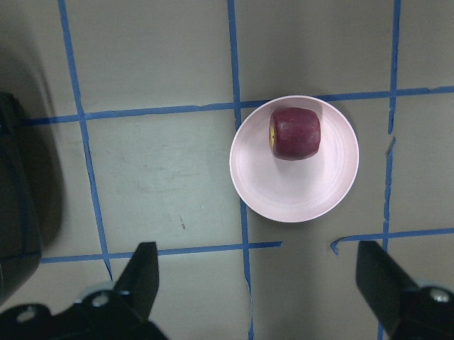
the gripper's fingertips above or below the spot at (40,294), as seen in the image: above
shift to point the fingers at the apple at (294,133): right by 6.4 centimetres and up by 2.6 centimetres
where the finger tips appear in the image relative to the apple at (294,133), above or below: below
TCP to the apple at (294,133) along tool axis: 29.4 centimetres
